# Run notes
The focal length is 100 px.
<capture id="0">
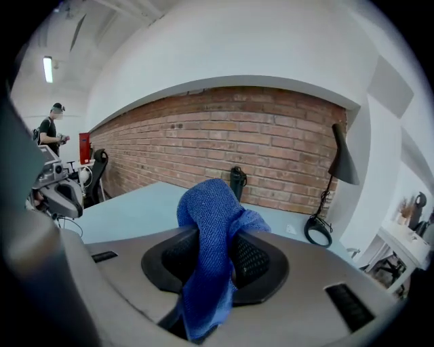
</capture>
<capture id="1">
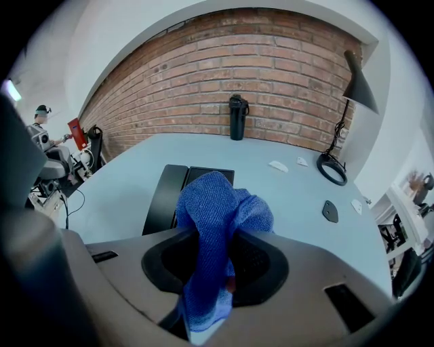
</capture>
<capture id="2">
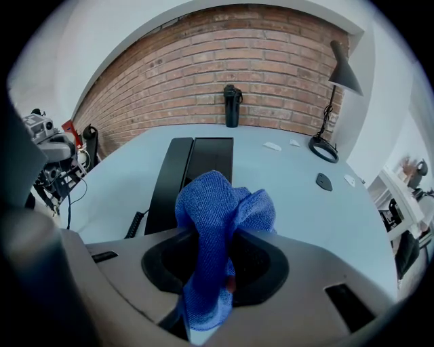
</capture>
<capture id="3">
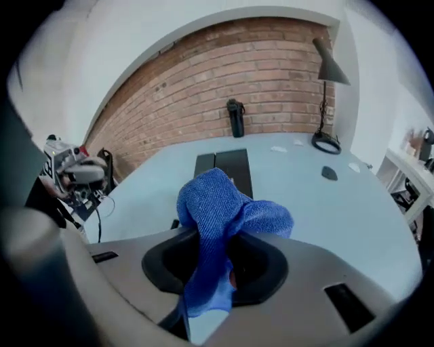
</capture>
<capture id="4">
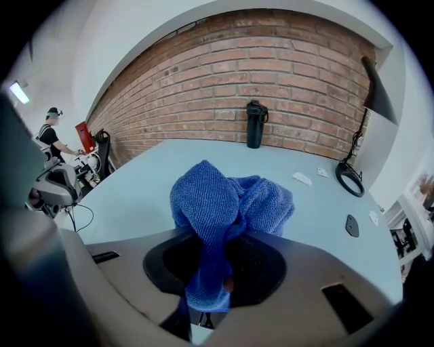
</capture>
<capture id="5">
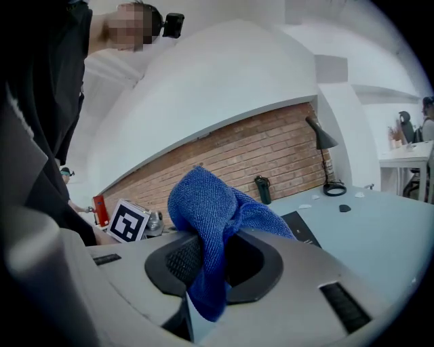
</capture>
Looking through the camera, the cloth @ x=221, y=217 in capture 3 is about 9cm away.
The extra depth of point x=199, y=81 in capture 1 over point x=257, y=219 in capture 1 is 34cm.
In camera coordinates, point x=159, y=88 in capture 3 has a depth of 55cm.
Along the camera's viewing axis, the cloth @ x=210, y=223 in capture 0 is 8cm out.
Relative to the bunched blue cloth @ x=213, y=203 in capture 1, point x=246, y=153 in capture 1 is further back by 31cm.
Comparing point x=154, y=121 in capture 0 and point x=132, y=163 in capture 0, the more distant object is point x=132, y=163 in capture 0.
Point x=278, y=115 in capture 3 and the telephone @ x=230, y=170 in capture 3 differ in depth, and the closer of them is the telephone @ x=230, y=170 in capture 3.
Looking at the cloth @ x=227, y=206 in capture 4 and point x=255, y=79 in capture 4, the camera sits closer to the cloth @ x=227, y=206 in capture 4.
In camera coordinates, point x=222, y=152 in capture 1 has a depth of 41cm.
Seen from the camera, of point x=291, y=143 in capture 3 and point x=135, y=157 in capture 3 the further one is point x=135, y=157 in capture 3.
